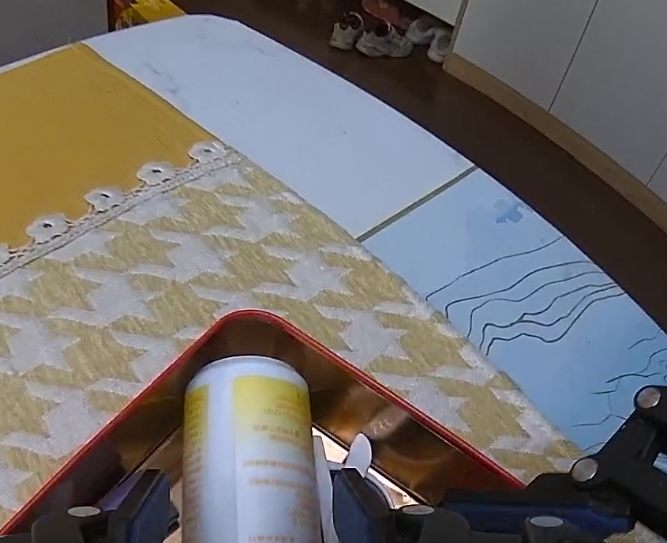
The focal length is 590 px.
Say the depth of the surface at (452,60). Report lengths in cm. 199.1 centimetres.
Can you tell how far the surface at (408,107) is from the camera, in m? 1.811 metres.
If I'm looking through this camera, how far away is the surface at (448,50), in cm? 198.0 centimetres.
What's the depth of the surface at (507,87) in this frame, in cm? 190.0 centimetres.
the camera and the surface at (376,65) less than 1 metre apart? No.
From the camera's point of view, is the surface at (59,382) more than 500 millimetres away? No.
